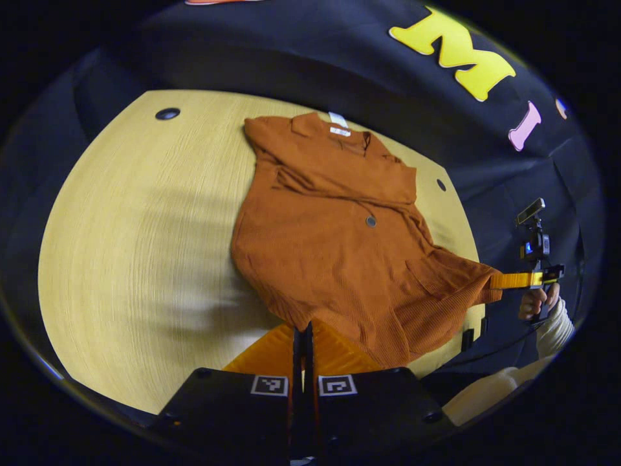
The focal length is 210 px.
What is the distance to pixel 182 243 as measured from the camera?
0.228 meters

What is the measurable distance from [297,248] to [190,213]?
158mm

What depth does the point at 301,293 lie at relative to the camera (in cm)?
25.6

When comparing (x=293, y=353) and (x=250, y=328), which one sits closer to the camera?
(x=293, y=353)

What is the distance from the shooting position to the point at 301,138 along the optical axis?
37.5cm

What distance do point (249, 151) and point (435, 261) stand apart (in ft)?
1.436

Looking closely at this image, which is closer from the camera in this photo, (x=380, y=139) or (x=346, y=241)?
(x=346, y=241)

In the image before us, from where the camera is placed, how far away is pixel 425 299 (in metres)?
0.295

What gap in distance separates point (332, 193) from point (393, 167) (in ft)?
0.735

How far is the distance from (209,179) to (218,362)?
289mm

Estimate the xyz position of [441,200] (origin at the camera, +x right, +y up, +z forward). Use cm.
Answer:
(42.1, 12.2, 56.1)

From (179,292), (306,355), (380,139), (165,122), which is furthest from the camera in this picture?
(380,139)

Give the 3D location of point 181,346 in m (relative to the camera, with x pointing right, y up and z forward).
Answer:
(-0.154, -0.154, 0.176)

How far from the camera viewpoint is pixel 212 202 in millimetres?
265

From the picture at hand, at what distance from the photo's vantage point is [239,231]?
258 millimetres

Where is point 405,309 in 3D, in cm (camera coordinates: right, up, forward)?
(15.7, -14.0, 29.2)

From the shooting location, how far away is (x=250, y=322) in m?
0.225

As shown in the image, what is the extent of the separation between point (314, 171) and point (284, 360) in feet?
1.001

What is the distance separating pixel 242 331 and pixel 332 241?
0.638 feet

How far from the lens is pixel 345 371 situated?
0.071m

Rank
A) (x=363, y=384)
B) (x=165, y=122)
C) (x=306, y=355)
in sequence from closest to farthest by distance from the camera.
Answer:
(x=363, y=384), (x=306, y=355), (x=165, y=122)

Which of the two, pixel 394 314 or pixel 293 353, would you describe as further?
pixel 394 314

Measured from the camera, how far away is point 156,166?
9.70 inches
